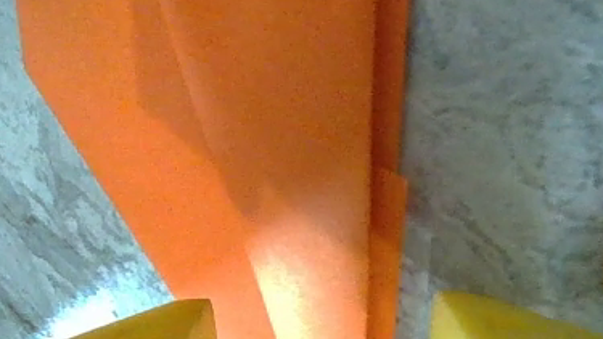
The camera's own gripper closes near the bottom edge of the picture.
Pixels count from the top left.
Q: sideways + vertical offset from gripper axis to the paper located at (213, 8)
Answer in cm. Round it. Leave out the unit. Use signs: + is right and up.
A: (-2, 4)
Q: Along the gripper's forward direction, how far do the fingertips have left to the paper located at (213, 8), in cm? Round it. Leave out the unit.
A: 3
